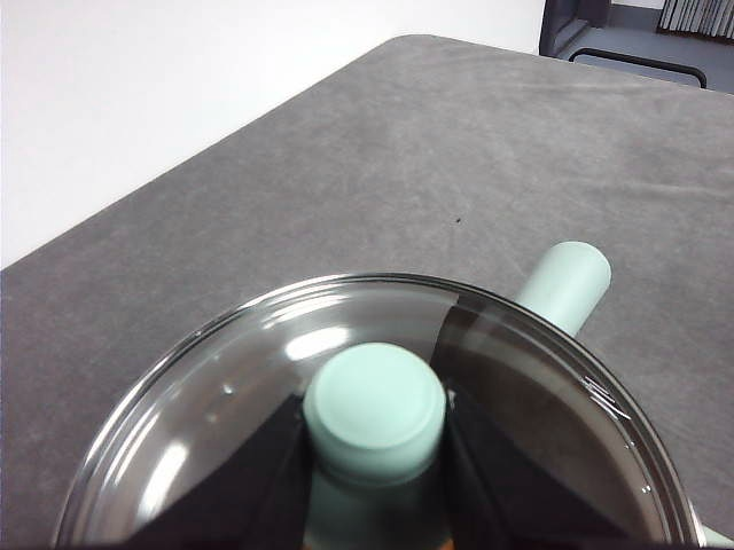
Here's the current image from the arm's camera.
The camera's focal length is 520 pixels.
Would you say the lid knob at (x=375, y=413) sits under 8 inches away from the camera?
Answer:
yes
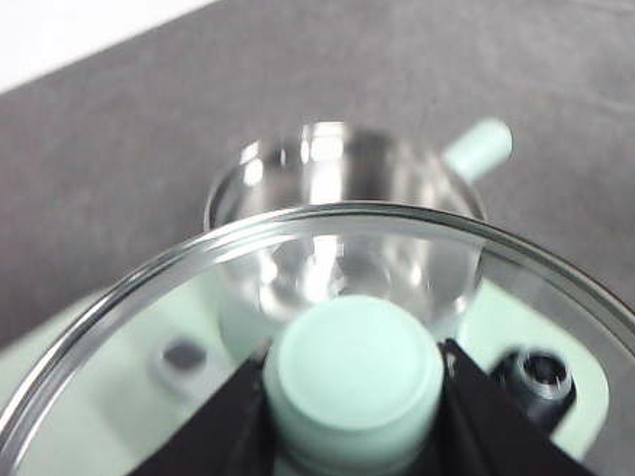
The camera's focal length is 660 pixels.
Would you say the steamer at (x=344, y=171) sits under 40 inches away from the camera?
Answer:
yes
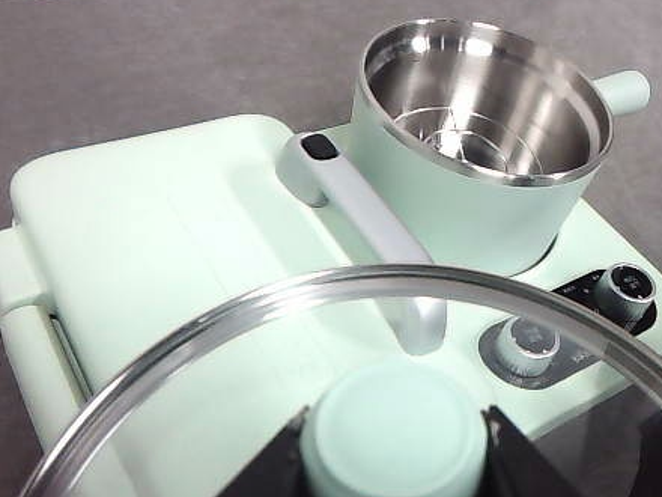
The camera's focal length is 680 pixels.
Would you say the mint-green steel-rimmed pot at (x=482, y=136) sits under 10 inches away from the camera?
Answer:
no
